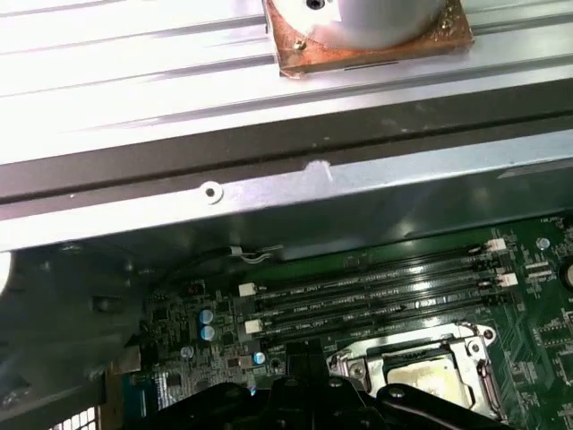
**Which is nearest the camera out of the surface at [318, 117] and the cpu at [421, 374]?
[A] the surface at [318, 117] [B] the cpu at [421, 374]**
[A]

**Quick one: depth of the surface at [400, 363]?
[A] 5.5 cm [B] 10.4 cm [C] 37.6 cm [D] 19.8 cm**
[D]

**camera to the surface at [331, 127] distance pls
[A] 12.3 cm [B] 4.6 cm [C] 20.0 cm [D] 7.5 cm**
[D]

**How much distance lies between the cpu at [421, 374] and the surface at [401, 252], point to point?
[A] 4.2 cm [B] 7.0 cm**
[B]

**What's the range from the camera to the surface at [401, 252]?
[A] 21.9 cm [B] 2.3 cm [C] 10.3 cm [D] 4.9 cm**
[A]

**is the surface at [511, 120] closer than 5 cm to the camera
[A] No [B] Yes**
[A]

